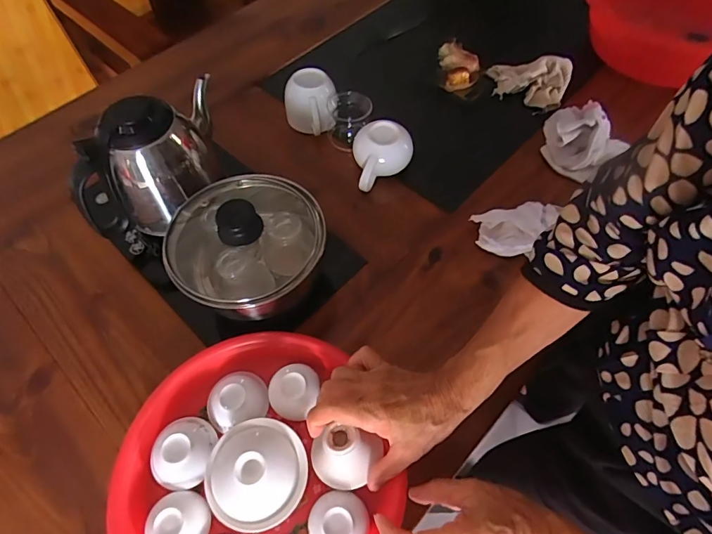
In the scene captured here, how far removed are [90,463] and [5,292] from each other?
24.0cm

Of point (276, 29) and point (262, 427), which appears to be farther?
point (276, 29)

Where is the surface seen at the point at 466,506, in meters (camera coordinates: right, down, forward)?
(0.086, 0.188, 0.341)

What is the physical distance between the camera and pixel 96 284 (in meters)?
0.523

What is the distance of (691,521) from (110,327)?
0.588 metres

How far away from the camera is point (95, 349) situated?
48.4cm

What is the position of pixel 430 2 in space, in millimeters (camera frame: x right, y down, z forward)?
(145, -517, 850)

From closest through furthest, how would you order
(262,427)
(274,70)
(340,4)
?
(262,427), (274,70), (340,4)

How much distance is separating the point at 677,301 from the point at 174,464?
0.422 meters

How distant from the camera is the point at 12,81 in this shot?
1.270 m

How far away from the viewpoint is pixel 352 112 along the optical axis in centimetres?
61.5

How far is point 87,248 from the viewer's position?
0.543 metres

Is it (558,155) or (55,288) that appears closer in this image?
(55,288)

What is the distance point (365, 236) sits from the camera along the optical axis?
54.1cm

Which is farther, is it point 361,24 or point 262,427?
point 361,24

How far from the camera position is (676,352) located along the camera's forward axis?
1.001 ft

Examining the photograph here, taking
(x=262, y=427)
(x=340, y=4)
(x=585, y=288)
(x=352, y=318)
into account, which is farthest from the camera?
(x=340, y=4)

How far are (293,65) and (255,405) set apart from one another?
0.572m

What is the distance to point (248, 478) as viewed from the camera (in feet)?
1.144

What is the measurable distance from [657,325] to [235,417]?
367mm

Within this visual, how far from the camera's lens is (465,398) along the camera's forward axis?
360 mm

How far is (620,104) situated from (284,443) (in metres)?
0.680

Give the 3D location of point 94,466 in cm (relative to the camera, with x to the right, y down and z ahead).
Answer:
(-25.2, 19.3, 42.0)
